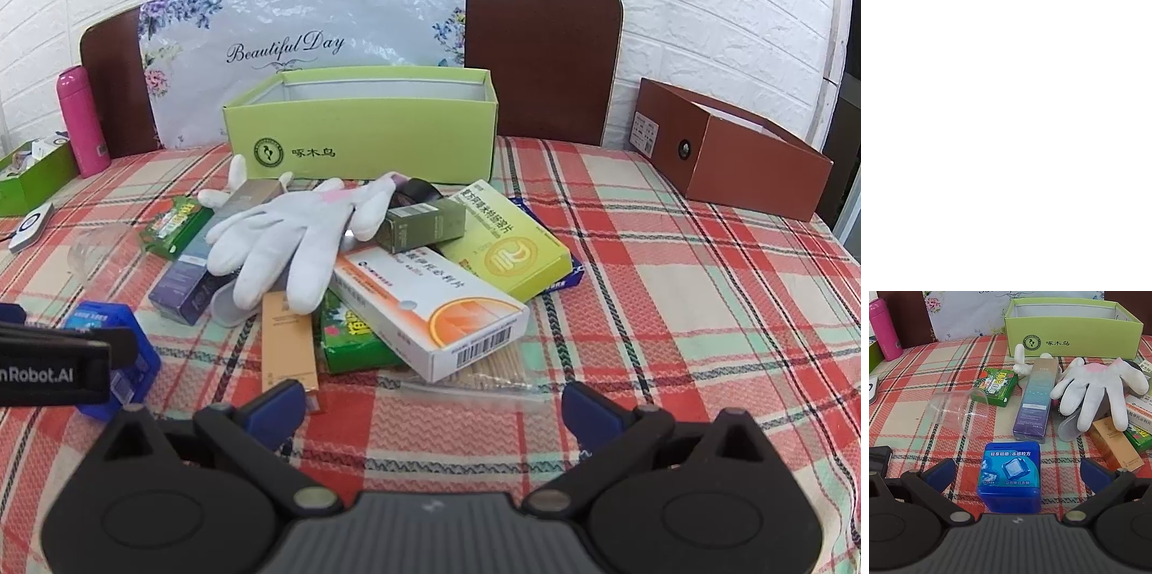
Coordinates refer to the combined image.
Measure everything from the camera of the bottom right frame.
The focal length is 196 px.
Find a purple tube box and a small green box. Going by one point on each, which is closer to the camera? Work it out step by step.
Purple tube box: pixel (1035, 400), depth ≈ 26.5 cm
Small green box: pixel (995, 385), depth ≈ 30.4 cm
Compare the depths: 26.5 < 30.4
Answer: purple tube box
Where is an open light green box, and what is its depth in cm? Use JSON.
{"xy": [1073, 330], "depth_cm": 34.0}
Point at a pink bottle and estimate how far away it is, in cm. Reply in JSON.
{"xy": [884, 330], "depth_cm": 43.1}
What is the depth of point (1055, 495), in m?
0.194
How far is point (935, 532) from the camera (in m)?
0.049
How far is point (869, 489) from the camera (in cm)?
6.9
